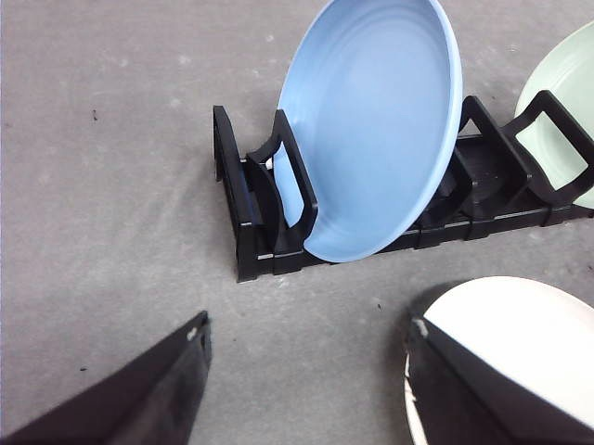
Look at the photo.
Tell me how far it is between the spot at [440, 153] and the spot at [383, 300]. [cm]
15
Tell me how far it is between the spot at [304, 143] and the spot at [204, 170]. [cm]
10
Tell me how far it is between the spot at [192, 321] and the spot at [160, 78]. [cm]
42
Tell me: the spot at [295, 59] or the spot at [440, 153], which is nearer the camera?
spot at [440, 153]
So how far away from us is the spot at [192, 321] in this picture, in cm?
12
